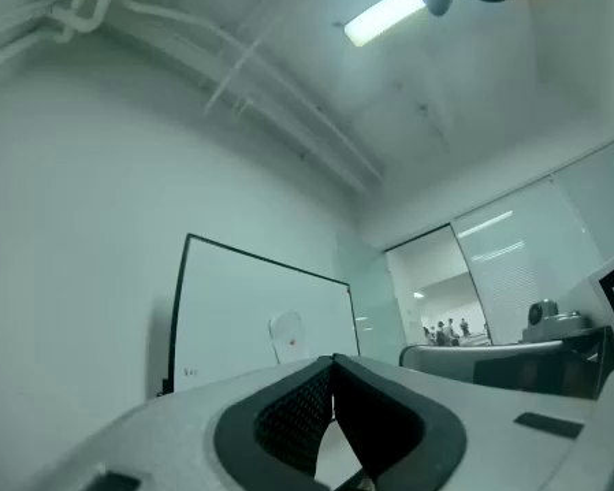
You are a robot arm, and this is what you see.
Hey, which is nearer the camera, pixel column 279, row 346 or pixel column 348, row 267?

Pixel column 279, row 346.

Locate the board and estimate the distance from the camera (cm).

column 249, row 323, 90 cm

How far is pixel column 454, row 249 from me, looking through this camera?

196 cm.

